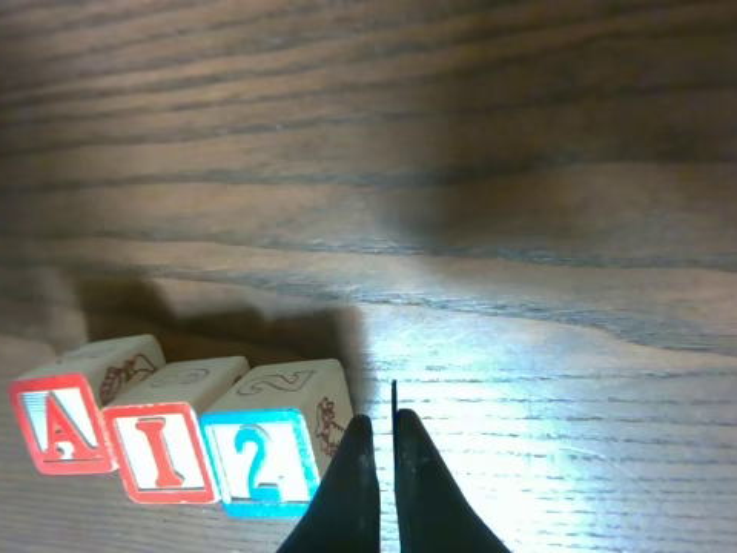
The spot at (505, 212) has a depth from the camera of 12.3 centimeters.
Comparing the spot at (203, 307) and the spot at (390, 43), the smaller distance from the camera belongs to the spot at (390, 43).
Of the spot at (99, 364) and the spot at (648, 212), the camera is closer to the spot at (648, 212).
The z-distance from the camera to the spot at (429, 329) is 13.5 centimeters.
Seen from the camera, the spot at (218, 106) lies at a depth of 13.6 centimeters.
